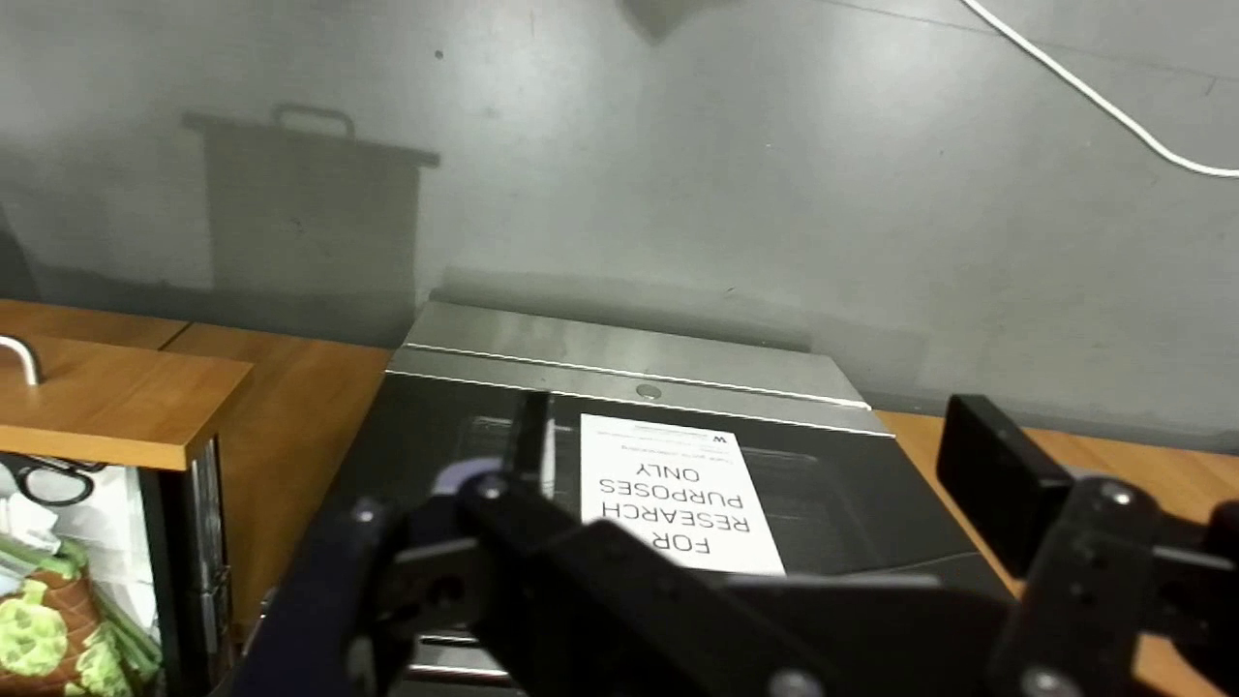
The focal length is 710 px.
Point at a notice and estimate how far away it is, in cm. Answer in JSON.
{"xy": [682, 499], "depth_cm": 84.1}
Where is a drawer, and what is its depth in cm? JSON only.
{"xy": [127, 396], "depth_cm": 49.2}
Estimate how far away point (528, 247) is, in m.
1.28
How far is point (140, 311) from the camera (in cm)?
129.0
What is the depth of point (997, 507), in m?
0.14
